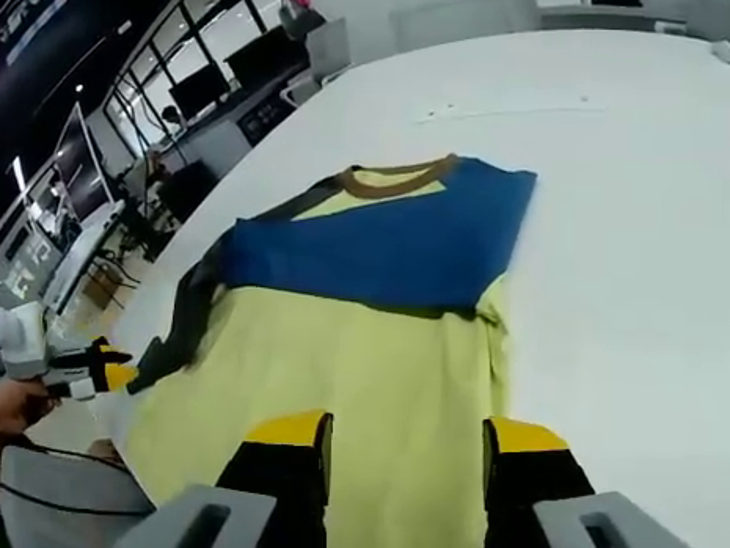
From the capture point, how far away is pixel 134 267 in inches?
122.82

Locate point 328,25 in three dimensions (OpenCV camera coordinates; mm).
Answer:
(-292, -1647, 1757)

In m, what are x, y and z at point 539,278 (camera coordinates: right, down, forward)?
(0.117, 0.004, 0.202)

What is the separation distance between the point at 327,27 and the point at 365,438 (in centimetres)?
238.3

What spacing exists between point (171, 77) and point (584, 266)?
17.809 ft

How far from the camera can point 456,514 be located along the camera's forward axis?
0.130 m

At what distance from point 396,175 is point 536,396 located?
0.279m

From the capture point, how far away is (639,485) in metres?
0.094

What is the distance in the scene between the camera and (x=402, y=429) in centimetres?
17.6

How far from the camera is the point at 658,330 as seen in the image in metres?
0.137

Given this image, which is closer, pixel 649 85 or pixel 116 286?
pixel 649 85

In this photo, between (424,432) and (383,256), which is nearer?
(424,432)

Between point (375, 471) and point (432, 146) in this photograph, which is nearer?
point (375, 471)

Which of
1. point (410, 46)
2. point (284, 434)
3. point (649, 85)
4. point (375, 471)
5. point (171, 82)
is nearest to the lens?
point (284, 434)

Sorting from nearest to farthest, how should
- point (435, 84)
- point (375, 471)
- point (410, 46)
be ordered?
1. point (375, 471)
2. point (435, 84)
3. point (410, 46)

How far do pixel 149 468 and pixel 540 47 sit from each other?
3.180ft

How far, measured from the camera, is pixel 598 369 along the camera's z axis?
14.6 cm

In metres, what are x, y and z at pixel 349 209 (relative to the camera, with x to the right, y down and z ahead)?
(-0.017, -0.068, 0.348)

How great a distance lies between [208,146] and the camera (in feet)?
6.801

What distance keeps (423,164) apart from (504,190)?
0.393 feet

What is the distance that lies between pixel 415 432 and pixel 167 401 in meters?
0.259

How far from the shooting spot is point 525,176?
0.263 m

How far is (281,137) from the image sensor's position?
693 millimetres
